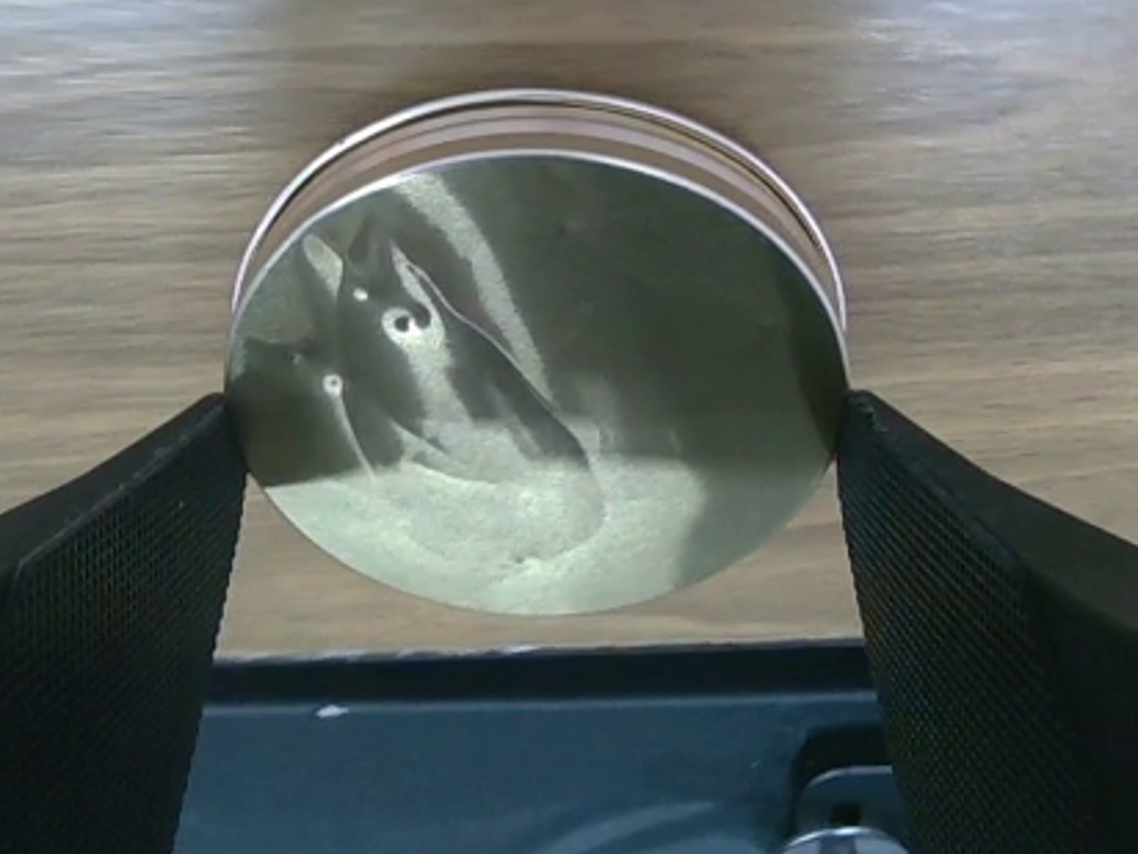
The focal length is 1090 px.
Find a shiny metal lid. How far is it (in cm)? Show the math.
Position in the image: (537, 355)
Opposite edges: (230, 352), (843, 352)
Span in pixels = 843 − 230 = 613 px
Real span ≈ 7.5 cm
Distance from the camera = focal length × real span ÷ span in pixels = 1090 × 7.5 ÷ 613 = 13.3 cm
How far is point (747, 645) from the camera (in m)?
0.21
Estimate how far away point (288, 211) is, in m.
0.14
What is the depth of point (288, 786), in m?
0.23
